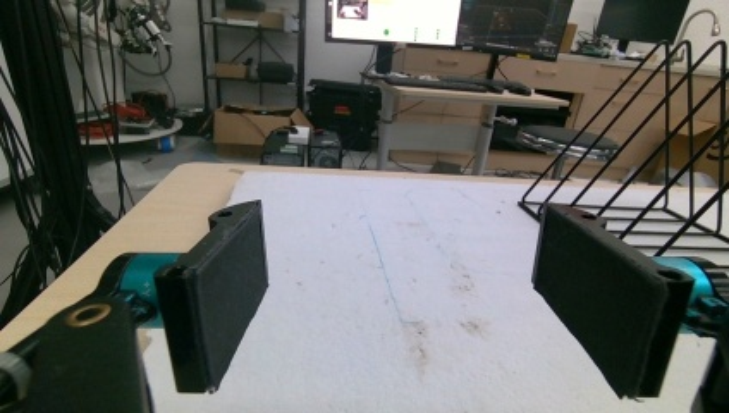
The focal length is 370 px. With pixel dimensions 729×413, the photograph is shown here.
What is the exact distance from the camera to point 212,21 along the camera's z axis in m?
2.629

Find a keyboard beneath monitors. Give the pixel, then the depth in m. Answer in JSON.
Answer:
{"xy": [441, 83], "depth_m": 1.614}

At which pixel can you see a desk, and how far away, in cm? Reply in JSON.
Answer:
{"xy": [466, 95], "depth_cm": 148.2}

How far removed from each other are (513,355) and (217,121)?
254.2 centimetres

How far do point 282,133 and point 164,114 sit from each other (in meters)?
1.462

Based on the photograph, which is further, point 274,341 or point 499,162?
point 499,162

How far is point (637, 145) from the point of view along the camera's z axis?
8.987 ft

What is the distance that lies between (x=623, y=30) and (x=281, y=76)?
2.613 meters

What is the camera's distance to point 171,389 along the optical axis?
0.563 feet

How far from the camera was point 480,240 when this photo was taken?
1.099 ft

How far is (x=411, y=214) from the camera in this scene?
37.2 cm

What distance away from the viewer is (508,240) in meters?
0.340

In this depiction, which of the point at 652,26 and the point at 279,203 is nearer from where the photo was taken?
the point at 279,203

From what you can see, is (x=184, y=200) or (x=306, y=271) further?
(x=184, y=200)

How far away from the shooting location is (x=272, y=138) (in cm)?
165.5

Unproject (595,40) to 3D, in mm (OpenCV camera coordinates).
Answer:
(1691, -1213, 2710)

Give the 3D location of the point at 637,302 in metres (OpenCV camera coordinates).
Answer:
(0.050, 0.018, 0.069)

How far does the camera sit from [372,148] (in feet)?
9.304

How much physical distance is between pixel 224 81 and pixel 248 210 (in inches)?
130.98
